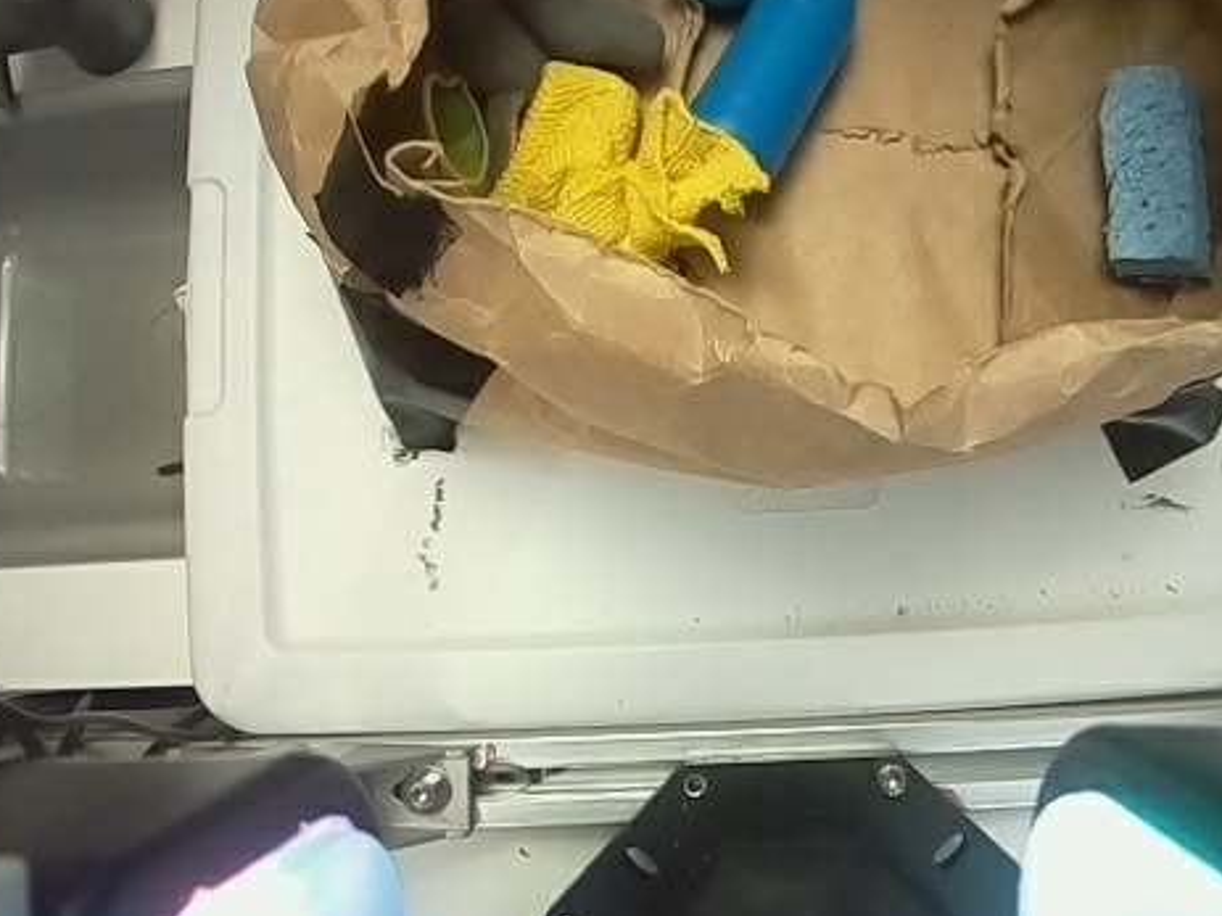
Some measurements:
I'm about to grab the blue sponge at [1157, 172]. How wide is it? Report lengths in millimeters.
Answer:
30 mm.
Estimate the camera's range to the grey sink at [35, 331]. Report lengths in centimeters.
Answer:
37.6 cm.
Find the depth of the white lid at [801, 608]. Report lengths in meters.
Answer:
0.277 m.
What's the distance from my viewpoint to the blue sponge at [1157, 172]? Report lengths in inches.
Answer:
10.1 in.
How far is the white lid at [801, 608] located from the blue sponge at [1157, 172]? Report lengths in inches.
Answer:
6.8 in.
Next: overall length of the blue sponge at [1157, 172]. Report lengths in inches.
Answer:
2.7 in.
